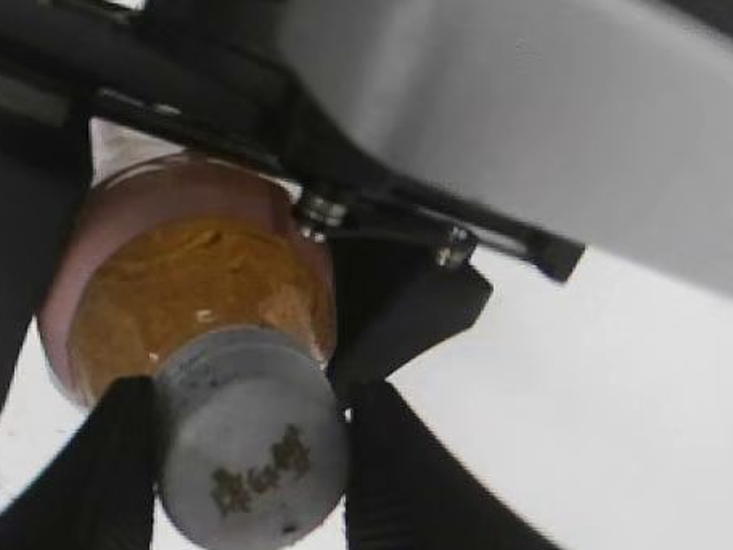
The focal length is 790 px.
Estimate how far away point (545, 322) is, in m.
0.373
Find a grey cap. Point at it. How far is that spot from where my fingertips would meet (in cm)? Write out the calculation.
Where the fingertips would meet: pixel (256, 443), depth: about 12.1 cm
Grey cap: pixel (253, 475), depth: about 10.8 cm
Ahead = object depth - fingertip depth = 10.8 - 12.1 = -1.3 cm
Right of the fingertips: about 0.0 cm
Down from the fingertips: about 0.2 cm
Straight-line distance = sqrt(ahead^2 + right^2 + down^2) = sqrt((-1.3)^2 + 0.0^2 + 0.2^2) = 1.3 cm
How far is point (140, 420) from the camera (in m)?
0.103
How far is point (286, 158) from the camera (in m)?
0.124
